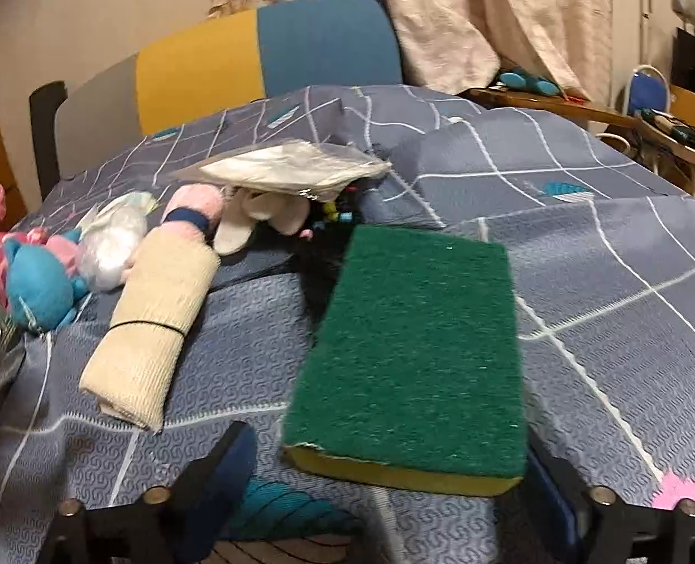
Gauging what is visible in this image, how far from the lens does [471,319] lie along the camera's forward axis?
0.357 ft

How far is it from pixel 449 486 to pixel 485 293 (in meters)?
0.068

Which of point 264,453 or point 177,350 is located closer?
point 264,453

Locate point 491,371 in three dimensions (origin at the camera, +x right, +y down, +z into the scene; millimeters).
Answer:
(43, 26, 94)

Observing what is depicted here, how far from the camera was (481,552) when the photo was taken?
74 mm

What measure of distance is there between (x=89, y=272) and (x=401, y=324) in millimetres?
258

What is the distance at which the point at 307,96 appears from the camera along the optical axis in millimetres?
555

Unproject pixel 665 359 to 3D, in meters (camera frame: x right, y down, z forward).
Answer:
(0.163, 0.033, 0.116)

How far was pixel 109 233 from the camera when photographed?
23.3cm

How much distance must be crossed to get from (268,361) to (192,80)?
3.138ft

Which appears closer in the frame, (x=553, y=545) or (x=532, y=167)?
(x=553, y=545)

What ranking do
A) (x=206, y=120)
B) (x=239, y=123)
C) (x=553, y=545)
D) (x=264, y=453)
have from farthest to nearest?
1. (x=206, y=120)
2. (x=239, y=123)
3. (x=264, y=453)
4. (x=553, y=545)

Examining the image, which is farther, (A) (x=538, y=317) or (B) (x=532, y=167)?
(B) (x=532, y=167)

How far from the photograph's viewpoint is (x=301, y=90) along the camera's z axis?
661 millimetres

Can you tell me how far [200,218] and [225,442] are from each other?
20.3 cm

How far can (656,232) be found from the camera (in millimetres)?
204

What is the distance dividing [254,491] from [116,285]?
0.211 meters

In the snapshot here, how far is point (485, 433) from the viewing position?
81mm

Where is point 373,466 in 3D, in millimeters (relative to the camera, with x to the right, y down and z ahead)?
(6, 49, 82)

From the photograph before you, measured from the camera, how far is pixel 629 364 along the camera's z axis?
11.9 centimetres

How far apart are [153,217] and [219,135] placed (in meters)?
0.389

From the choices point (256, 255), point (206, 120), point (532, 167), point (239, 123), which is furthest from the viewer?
point (206, 120)

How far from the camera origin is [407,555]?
7.8 centimetres
